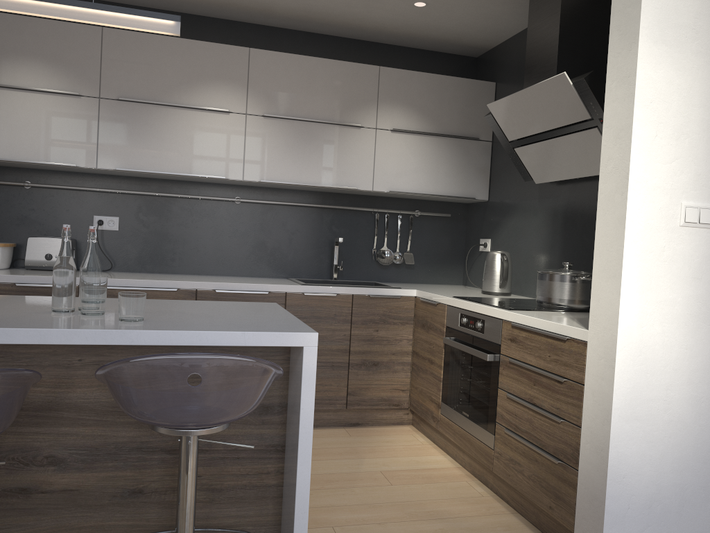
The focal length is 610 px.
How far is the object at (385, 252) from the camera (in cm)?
429.6
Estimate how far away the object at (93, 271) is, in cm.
182.5
